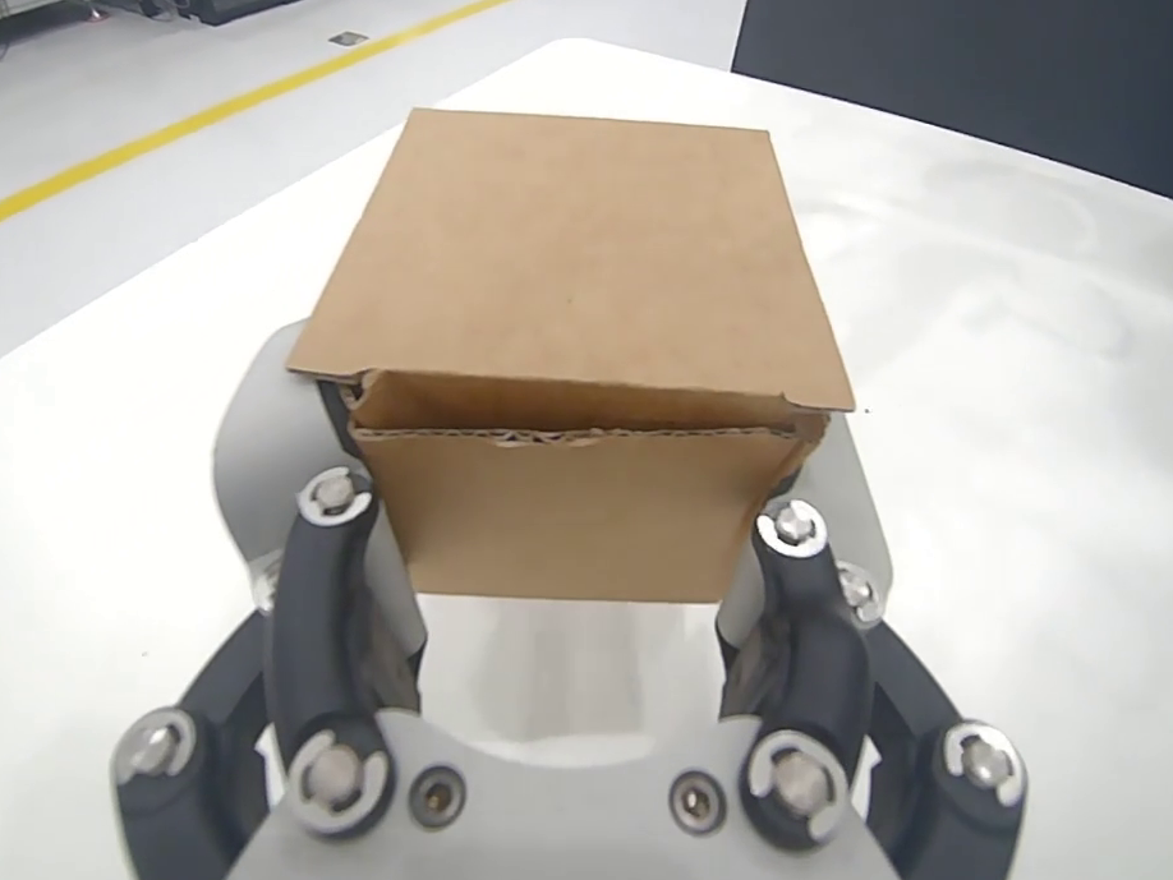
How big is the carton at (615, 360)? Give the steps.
True span ≈ 8.5 cm
Edges: (292, 345), (845, 371)
Span in the image = √((845 − 292)² + (371 − 345)²) = 554 px
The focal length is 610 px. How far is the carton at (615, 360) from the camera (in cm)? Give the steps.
Distance = focal length × true span / span in the image = 610 × 8.5 / 554 = 9.4 cm
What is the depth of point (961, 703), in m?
0.18
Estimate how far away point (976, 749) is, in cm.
7.3
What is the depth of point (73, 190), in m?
1.50
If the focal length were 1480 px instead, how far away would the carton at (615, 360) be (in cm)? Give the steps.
Distance = focal length × true span / span in the image = 1480 × 8.5 / 554 = 22.7 cm
